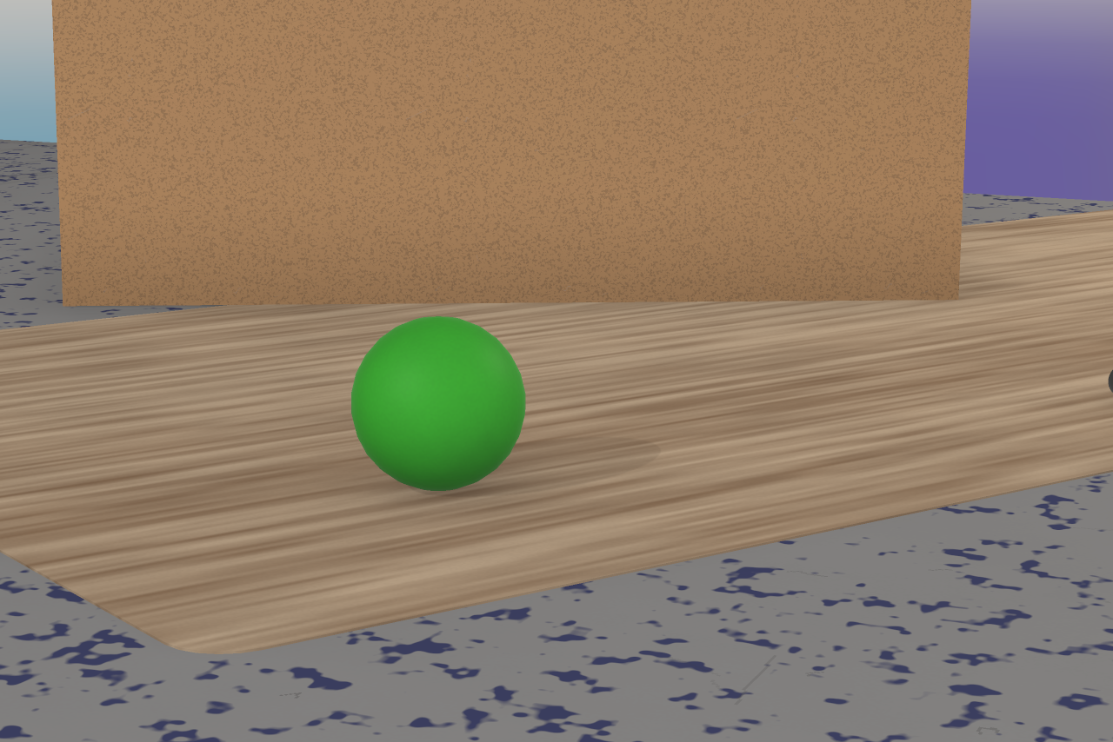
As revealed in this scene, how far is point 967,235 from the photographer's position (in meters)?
0.93

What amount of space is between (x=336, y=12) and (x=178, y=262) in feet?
0.32

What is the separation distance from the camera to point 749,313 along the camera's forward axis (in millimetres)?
747

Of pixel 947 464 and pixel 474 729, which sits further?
pixel 947 464

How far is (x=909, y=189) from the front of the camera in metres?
0.77

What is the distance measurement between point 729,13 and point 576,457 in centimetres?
24.9

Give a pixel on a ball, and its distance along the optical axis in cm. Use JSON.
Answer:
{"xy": [438, 403], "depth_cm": 49.5}

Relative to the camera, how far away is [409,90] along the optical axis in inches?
29.36

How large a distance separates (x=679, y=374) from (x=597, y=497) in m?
0.14

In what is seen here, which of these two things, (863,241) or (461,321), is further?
(863,241)

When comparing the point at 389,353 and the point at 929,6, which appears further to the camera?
the point at 929,6

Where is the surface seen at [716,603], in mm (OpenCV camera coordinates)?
(31, 44, 436)

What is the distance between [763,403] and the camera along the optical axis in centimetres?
61.1

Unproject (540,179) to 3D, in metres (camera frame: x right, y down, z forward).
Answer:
(-0.005, -0.063, 0.755)

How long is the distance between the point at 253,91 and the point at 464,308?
0.323 ft

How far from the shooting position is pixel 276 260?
75.3 cm

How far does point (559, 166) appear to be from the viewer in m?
0.76

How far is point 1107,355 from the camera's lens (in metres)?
0.68
